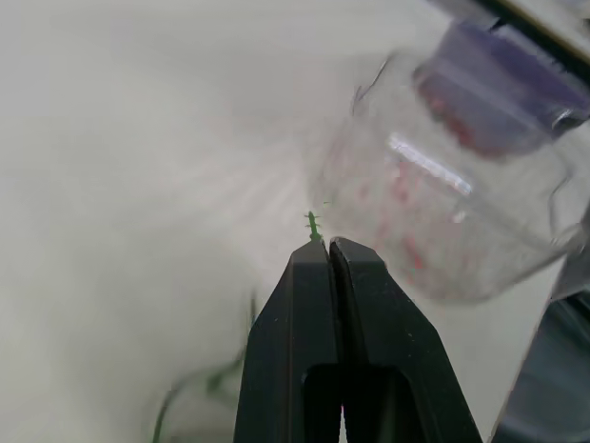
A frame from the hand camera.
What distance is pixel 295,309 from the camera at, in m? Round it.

Roughly 0.07 metres.

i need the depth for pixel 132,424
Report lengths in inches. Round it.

The camera is 5 inches from pixel 132,424.

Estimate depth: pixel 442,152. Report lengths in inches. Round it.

Estimated at 14 inches.

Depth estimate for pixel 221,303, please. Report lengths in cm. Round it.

Pixel 221,303 sits about 17 centimetres away.

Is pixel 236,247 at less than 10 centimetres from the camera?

no

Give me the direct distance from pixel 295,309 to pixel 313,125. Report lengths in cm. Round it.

Close to 24 centimetres.

